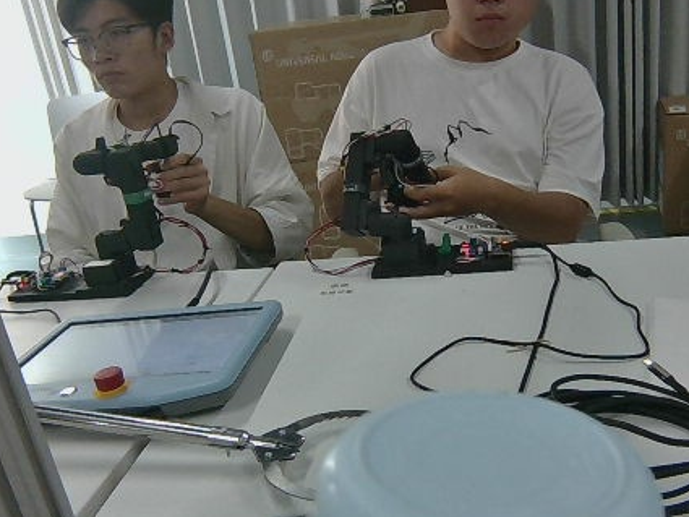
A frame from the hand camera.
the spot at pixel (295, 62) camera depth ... 282.7 cm
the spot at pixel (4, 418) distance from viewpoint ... 43.5 cm
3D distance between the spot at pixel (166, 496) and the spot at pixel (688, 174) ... 267.2 cm
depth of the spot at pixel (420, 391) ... 76.2 cm
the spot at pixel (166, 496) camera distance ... 67.2 cm
